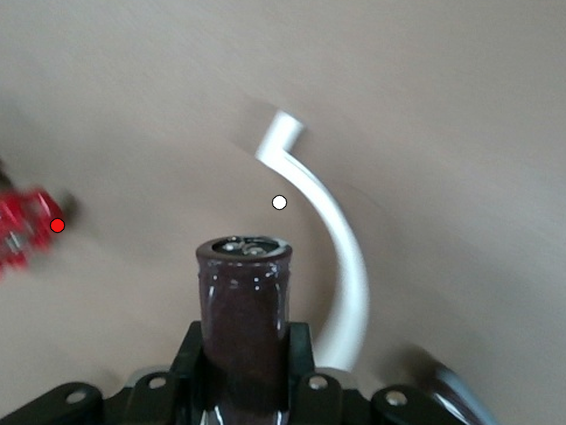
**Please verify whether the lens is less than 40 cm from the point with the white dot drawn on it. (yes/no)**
yes

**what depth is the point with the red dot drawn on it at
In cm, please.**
That's 22.9 cm.

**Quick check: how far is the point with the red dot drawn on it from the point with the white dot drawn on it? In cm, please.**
Approximately 11.4 cm.

